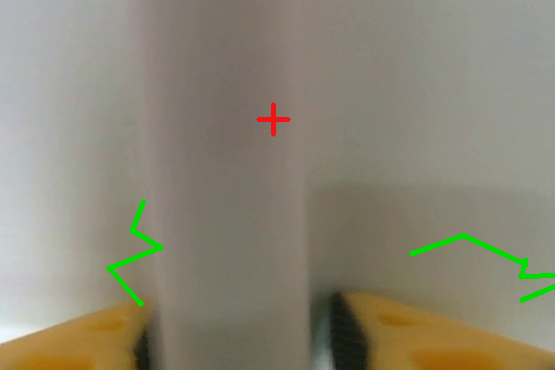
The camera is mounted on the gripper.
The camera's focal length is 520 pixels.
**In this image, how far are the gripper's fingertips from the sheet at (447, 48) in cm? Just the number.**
5.8

